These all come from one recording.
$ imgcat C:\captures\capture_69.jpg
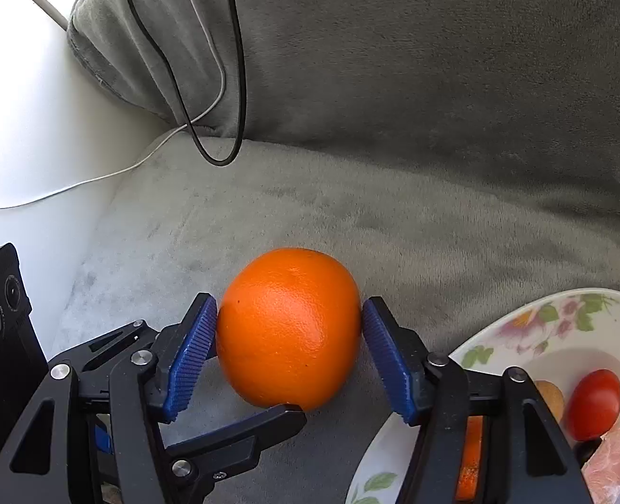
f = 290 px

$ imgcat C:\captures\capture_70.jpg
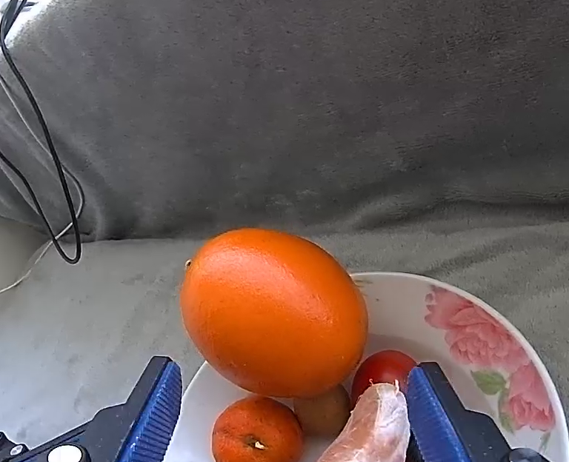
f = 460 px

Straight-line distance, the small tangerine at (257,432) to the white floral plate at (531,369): 4.3 inches.
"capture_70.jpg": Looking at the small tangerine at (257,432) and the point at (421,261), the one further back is the point at (421,261).
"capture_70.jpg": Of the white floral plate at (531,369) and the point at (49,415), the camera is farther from the point at (49,415).
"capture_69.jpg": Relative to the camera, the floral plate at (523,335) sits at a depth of 3.3 inches.
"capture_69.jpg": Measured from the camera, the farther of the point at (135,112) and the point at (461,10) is the point at (135,112).
